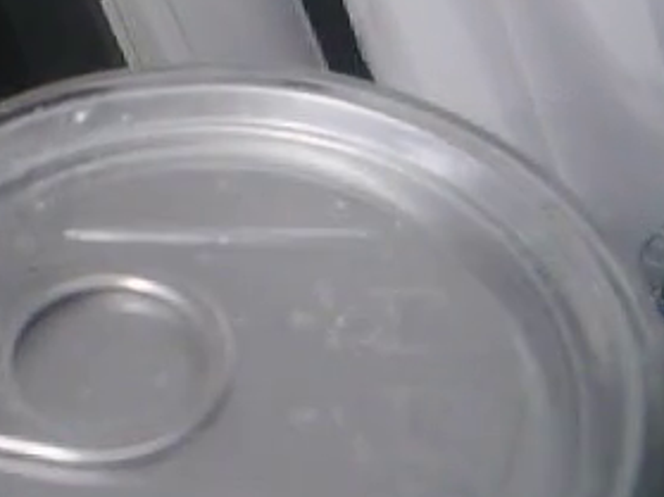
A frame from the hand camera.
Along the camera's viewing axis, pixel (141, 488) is 77 mm out.
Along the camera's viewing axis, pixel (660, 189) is 2098 mm out.
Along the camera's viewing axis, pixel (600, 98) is 2050 mm out.
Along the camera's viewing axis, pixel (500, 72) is 2062 mm out.
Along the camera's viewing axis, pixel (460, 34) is 2045 mm out.
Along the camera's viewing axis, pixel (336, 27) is 2333 mm out.
